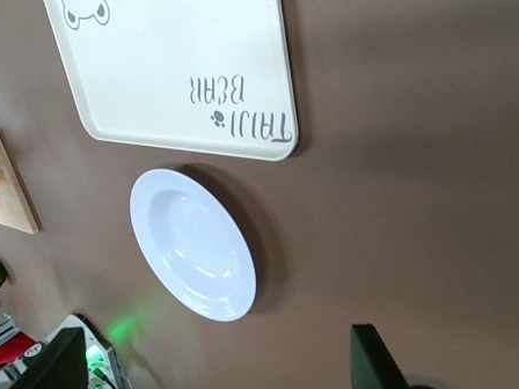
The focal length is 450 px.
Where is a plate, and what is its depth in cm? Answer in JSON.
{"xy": [192, 243], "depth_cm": 61.0}
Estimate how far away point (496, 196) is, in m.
0.34
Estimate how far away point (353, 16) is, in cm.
35.4
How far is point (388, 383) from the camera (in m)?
0.11
